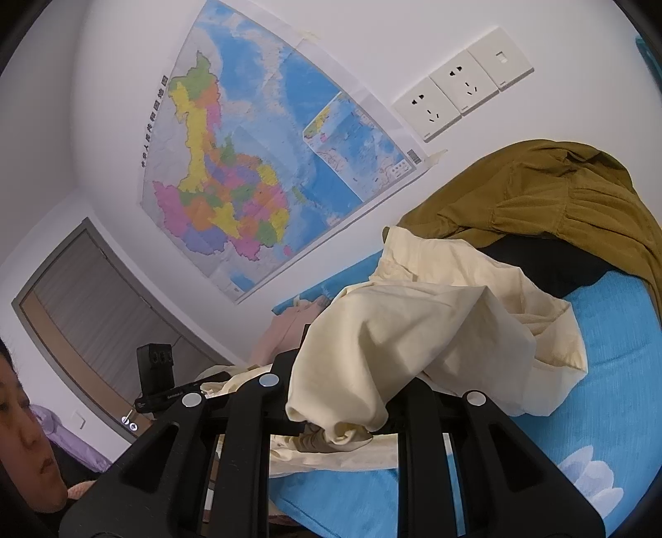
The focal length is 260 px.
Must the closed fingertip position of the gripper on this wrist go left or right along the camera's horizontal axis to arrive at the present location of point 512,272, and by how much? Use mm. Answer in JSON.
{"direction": "right", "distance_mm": 182}

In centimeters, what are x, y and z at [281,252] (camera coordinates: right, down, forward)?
(-13.5, -3.5, 67.5)

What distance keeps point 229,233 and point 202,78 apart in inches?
17.70

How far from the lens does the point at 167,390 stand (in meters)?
0.29

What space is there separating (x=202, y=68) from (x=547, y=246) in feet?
2.21

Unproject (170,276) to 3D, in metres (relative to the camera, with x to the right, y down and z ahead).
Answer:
(-0.863, 0.058, 1.157)

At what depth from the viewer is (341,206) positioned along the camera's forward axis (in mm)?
508

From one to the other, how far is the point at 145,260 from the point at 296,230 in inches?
46.51

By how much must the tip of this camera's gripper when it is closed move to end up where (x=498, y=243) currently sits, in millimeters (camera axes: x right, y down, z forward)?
(214, -65, 148)

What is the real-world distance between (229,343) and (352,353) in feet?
5.24

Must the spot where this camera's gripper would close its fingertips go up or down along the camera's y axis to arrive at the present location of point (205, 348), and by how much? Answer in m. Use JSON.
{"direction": "down", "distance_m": 0.533}

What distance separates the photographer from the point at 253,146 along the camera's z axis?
0.48 meters

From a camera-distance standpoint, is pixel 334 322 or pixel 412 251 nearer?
pixel 334 322

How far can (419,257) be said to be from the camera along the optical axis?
1.024 feet

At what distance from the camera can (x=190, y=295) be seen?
3.931 feet

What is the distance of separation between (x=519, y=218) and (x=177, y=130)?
738mm

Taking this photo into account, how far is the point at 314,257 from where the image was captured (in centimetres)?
64.0

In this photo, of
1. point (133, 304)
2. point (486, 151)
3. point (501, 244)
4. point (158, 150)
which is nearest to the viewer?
point (501, 244)

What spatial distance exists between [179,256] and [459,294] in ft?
3.67

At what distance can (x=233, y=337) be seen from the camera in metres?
1.33

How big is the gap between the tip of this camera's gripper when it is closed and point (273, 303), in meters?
0.78

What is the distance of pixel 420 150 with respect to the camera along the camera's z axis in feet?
1.22

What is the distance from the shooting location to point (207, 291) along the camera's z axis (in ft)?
3.47

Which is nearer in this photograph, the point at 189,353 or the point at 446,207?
the point at 446,207

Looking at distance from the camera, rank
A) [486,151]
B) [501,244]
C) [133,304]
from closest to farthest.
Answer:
[501,244], [486,151], [133,304]

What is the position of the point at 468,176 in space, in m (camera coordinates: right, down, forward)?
(0.221, -0.144, 0.351)

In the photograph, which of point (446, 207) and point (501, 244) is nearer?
point (501, 244)
